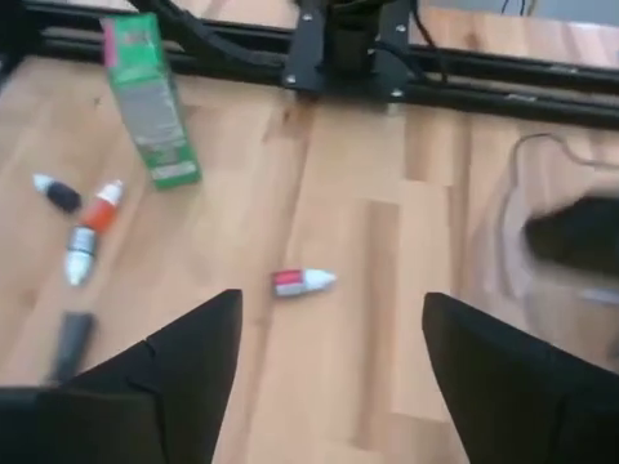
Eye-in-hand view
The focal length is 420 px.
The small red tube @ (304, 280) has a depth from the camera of 31.9 cm.
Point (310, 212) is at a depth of 37.0 cm.
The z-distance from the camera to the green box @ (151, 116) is 30.5 cm.
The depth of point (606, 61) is 48.5 cm.
